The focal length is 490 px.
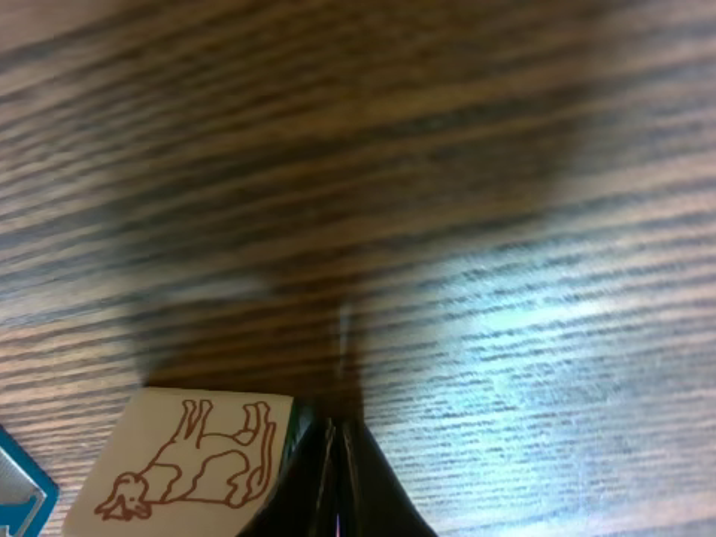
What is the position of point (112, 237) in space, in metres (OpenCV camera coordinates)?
(-0.039, -0.005, 0.074)

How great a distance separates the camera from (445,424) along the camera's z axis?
0.093 meters

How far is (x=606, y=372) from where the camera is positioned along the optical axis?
0.084 m

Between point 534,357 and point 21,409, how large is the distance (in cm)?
10.3

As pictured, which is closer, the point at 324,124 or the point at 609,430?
the point at 324,124

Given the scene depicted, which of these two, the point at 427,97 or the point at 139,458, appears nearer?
the point at 427,97

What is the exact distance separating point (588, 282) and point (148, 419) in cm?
7.8

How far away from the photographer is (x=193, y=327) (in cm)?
8.3

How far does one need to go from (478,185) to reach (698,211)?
1.19 inches

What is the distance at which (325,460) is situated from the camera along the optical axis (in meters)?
0.075

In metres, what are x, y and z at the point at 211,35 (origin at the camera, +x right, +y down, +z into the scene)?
(-0.018, -0.028, 0.058)

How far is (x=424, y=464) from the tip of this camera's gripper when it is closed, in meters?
0.020

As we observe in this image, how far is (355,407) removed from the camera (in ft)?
0.302

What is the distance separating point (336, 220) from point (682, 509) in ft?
0.318

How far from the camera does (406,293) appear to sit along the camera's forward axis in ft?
0.253

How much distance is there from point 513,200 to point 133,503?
0.243 feet

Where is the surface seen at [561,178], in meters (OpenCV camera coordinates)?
(0.027, -0.012, 0.066)

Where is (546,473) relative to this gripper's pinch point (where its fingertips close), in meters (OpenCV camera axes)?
(0.043, 0.007, 0.005)

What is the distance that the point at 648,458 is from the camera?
0.315 feet

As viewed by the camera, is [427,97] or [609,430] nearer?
[427,97]

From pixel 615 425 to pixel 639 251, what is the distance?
1.49 inches

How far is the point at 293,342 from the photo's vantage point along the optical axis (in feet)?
0.275

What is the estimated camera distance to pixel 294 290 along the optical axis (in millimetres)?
78

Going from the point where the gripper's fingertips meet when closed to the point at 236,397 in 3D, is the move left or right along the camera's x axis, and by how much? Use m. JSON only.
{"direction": "left", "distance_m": 0.018}
